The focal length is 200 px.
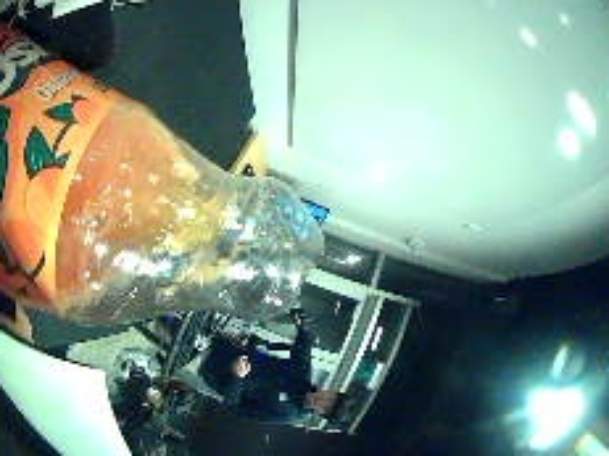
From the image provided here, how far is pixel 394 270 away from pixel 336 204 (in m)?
1.982

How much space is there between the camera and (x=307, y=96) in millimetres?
586

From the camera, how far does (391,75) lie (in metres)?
0.416

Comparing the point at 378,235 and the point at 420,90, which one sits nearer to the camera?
the point at 420,90

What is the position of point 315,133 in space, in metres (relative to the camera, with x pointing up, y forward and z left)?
(0.390, 0.766, -0.048)

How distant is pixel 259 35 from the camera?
391mm

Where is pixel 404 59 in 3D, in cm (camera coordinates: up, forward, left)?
(41.5, 35.9, -27.0)

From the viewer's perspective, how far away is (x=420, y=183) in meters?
0.848

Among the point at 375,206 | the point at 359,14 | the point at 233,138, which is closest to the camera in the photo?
the point at 359,14

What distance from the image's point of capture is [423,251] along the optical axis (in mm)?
1865

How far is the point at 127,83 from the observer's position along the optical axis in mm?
190

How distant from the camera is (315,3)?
275mm

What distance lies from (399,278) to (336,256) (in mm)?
1122

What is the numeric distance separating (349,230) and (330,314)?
2.554 meters

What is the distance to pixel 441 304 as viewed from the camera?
3296 mm

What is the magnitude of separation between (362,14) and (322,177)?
857mm

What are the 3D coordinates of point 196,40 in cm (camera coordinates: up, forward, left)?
(37.7, 26.1, 23.3)

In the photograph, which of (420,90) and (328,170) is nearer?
(420,90)

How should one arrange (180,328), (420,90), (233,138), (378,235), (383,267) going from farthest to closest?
(383,267), (378,235), (180,328), (233,138), (420,90)

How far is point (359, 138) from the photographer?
708 millimetres

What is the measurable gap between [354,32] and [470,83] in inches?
13.78

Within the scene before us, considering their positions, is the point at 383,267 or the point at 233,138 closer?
the point at 233,138

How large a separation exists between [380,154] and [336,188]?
1.494ft
